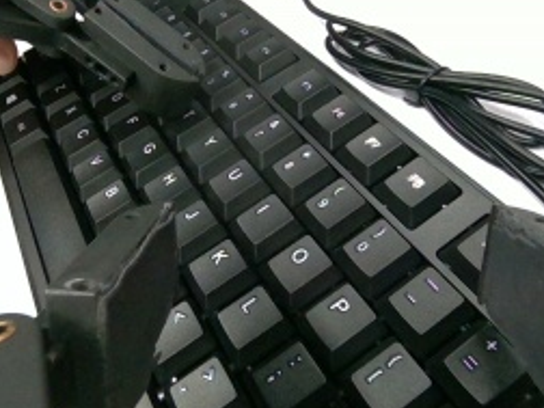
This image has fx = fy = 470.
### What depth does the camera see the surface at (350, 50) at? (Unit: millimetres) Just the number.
193

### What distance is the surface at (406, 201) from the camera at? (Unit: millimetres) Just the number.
130

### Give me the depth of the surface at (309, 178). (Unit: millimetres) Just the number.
144

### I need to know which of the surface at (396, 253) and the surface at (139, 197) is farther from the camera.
surface at (139, 197)

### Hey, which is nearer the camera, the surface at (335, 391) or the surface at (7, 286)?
surface at (335, 391)

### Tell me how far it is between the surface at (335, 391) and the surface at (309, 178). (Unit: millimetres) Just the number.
62

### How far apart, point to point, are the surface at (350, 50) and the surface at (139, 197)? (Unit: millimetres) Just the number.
104

